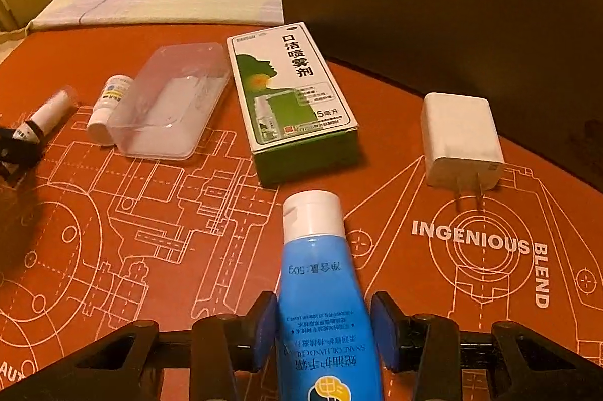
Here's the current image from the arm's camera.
Operator: After swapping the positions of the white charger and the small white pill bottle seen at (115, 89) in an editor, which side of the small white pill bottle seen at (115, 89) is the white charger on, right or left?
(A) right
(B) left
Robot: (B) left
Operator: Is it wrong to say that the blue hand cream tube sits right of the white charger from the camera's point of view?
(A) no
(B) yes
Robot: (B) yes
Operator: The arm sets a ruler down so it separates the small white pill bottle seen at (115, 89) from the blue hand cream tube. Which side of the ruler is the small white pill bottle seen at (115, 89) on in the image, right or left?
(A) left
(B) right
Robot: (A) left
Operator: Towing the blue hand cream tube and the small white pill bottle seen at (115, 89) away from the lens together, is the small white pill bottle seen at (115, 89) the trailing one?
(A) yes
(B) no
Robot: (B) no
Operator: Reading the image line by line, starting at the top like a page of text, which of the blue hand cream tube or the small white pill bottle seen at (115, 89) comes earlier?
(A) the small white pill bottle
(B) the blue hand cream tube
Robot: (A) the small white pill bottle
Operator: To crop the blue hand cream tube out of the photo while keeping the small white pill bottle seen at (115, 89), which edge should you trim from: bottom or top?
(A) top
(B) bottom
Robot: (B) bottom
